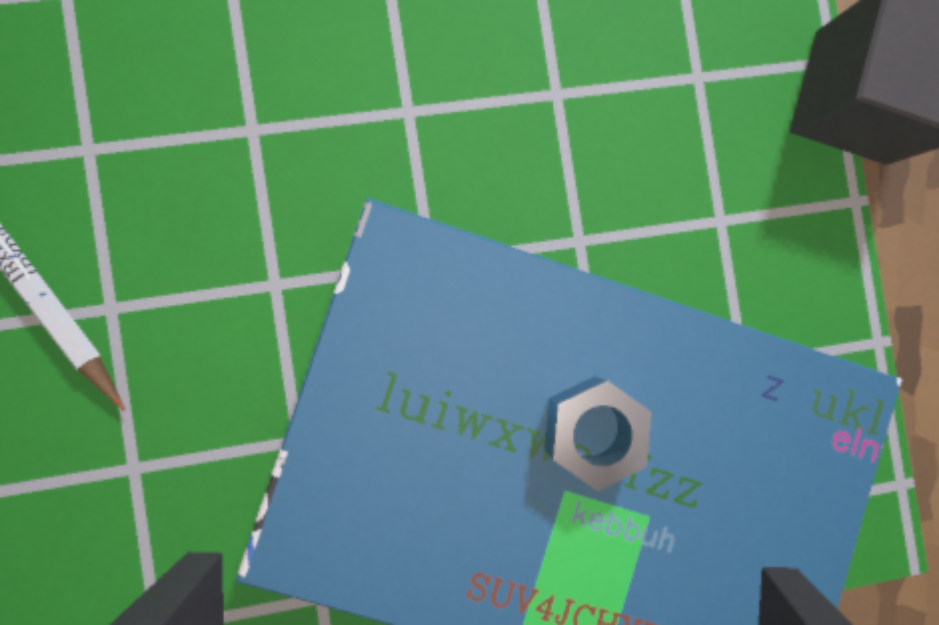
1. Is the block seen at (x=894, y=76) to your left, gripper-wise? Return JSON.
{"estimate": false}
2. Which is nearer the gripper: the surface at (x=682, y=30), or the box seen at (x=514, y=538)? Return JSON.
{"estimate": "box seen at (x=514, y=538)"}
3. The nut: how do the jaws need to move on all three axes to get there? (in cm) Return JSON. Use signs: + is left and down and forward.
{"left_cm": -3.6, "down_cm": -1.4, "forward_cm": 5.7}
